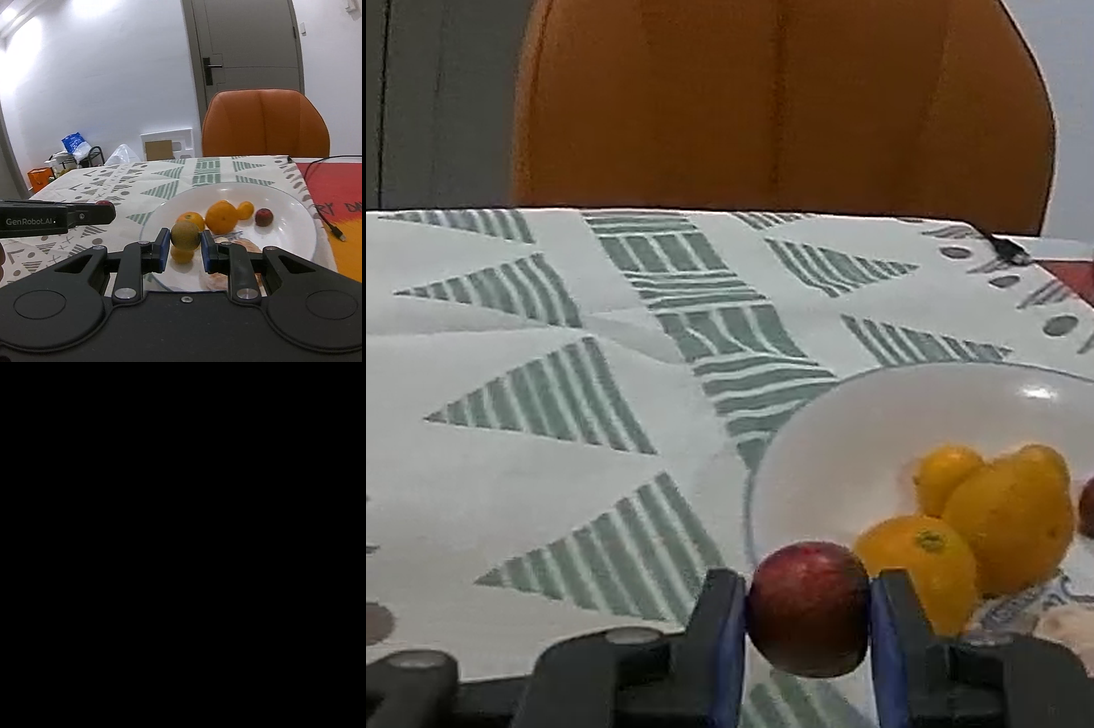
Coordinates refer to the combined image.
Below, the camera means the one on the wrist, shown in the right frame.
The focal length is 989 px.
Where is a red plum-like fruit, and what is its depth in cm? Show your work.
Position in the image: (810, 609)
Opposite edges: (808, 542), (808, 677)
Size in the image = 677 - 542 = 135 px
Physical size ≈ 2.0 cm
Depth = focal length * physical size / size in the image = 989 * 2.0 / 135 = 14.7 cm
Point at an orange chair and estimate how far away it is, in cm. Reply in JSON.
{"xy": [785, 60], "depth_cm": 78.6}
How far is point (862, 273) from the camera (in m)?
0.493
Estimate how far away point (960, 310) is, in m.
0.477
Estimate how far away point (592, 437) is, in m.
0.333
